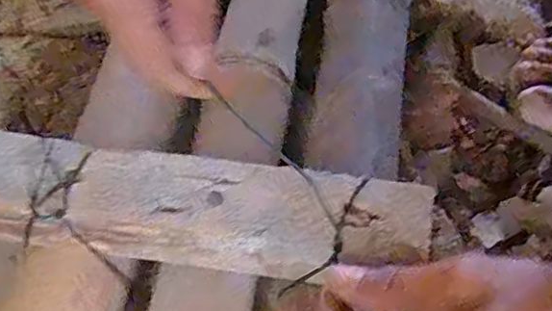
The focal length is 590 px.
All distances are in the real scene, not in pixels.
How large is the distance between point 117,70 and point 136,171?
0.352ft

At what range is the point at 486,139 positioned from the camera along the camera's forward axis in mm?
502

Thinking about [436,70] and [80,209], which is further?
[436,70]

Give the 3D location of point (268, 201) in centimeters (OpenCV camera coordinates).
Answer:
(-0.3, 2.4, 31.1)

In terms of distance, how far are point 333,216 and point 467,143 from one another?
237 millimetres

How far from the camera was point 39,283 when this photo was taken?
0.342 m

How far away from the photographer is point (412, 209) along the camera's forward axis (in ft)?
1.010

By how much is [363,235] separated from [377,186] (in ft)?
0.092

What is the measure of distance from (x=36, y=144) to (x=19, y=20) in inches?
11.29

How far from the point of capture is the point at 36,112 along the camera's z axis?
0.515 m

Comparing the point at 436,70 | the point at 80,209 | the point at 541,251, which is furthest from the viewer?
the point at 436,70

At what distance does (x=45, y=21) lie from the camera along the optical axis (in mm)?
558

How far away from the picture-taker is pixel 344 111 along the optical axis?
1.294 ft

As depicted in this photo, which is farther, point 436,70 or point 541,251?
point 436,70

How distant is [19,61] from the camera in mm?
541

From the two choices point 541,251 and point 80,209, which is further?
point 541,251

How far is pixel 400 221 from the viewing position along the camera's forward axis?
1.003ft

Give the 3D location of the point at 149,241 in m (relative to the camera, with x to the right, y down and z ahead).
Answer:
(-0.066, 0.044, 0.316)

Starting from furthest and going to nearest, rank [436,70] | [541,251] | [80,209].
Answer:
[436,70], [541,251], [80,209]

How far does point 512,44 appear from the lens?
0.533 meters

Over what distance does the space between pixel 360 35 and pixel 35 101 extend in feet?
0.952

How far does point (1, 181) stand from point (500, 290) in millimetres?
252

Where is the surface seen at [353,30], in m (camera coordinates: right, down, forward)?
(0.057, -0.092, 0.426)
